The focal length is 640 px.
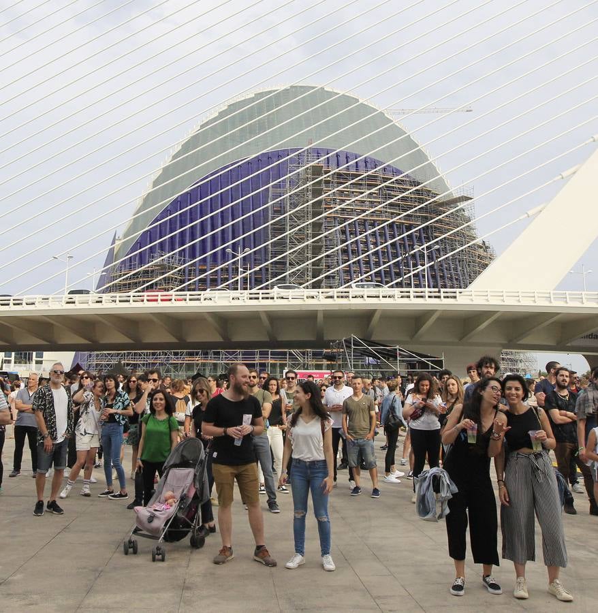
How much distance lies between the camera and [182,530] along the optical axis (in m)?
5.89

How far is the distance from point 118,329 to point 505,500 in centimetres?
2904

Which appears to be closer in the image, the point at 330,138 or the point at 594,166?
the point at 594,166

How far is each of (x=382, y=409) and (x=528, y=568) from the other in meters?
6.51

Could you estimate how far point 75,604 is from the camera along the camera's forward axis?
4230 mm

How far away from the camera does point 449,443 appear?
188 inches

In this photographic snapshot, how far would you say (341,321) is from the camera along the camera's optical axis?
1278 inches

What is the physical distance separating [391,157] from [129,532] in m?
65.8

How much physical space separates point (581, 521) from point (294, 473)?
3733mm

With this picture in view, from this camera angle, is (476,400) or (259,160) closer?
(476,400)

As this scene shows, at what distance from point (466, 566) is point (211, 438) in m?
2.59

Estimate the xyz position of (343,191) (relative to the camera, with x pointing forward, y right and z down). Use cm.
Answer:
(5478, 380, -984)

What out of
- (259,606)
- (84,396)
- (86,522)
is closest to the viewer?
(259,606)

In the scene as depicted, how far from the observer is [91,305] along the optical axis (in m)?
29.3

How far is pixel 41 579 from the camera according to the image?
4727mm

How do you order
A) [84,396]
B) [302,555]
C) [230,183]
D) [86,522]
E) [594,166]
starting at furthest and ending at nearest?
[230,183]
[594,166]
[84,396]
[86,522]
[302,555]

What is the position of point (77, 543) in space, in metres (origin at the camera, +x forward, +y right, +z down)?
(5.85, -2.01, 2.15)

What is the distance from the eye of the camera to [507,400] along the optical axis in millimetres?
4809

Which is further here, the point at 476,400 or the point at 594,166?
the point at 594,166

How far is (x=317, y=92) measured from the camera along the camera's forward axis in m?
74.4

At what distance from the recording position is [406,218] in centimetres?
5534

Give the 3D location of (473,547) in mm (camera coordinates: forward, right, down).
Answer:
(4777, 1298, 1794)

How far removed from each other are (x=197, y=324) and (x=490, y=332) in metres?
14.7
